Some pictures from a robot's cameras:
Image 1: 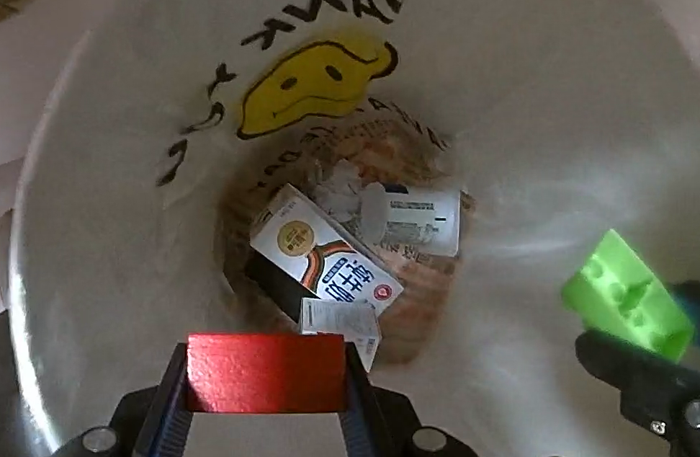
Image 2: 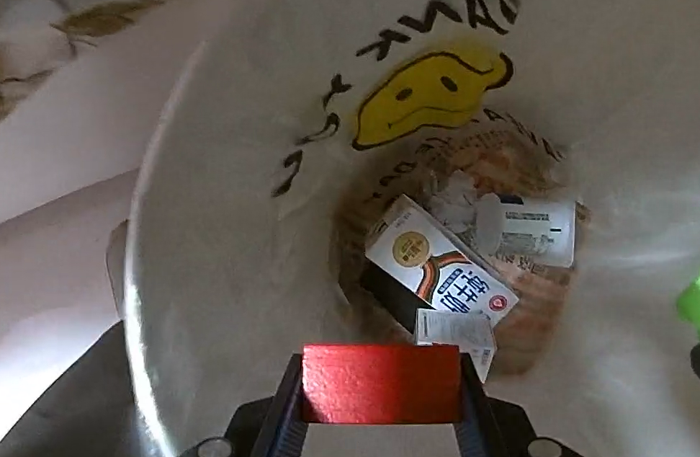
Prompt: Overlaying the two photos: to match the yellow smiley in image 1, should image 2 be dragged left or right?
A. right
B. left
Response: B

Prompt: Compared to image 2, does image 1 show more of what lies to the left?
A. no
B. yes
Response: A

